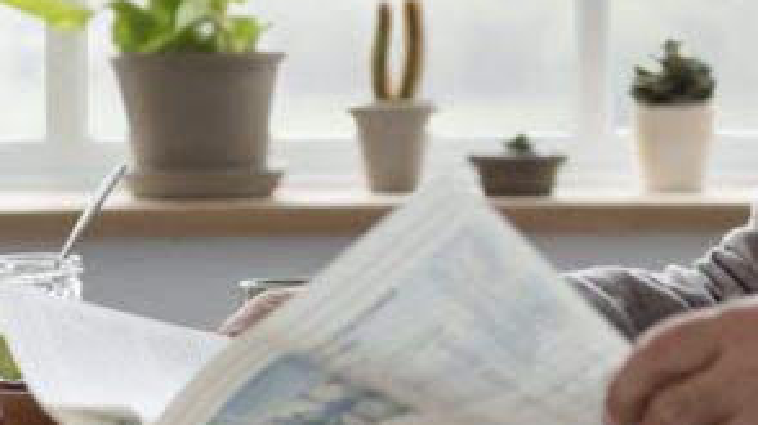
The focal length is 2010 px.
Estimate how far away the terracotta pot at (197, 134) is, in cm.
259.6
